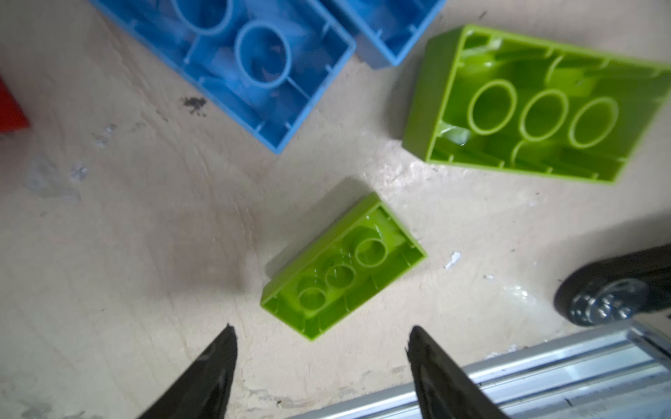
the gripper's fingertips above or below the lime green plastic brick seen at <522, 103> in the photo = Below.
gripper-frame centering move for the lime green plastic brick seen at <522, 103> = 5.9 cm to the right, then 8.1 cm up.
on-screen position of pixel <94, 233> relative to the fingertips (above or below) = Above.
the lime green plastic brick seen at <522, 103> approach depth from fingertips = 1.0 cm.
